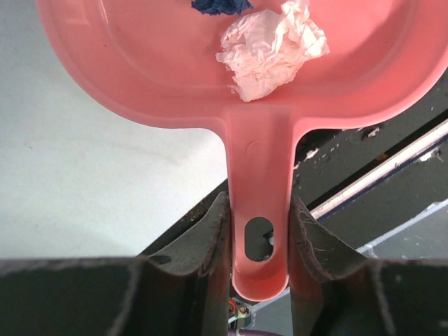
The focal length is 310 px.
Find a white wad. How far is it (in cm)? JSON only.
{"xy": [271, 44], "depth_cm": 11.9}
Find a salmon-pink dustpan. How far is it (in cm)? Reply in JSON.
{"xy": [142, 63], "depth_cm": 13.1}
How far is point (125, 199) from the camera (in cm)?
24.6
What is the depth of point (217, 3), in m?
0.12
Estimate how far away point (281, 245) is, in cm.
13.0
